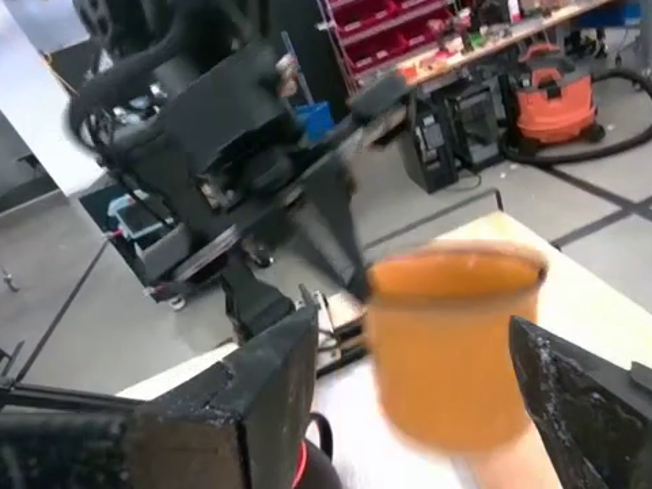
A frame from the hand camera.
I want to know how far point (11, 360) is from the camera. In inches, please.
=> About 123.4 in from the camera.
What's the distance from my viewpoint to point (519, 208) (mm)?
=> The camera is 2316 mm from point (519, 208).
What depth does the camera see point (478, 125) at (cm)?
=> I'd say 280.7 cm.
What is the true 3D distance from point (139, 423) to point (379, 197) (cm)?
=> Estimated: 308.7 cm.
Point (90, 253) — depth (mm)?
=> Depth: 4471 mm.
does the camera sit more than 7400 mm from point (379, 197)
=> no
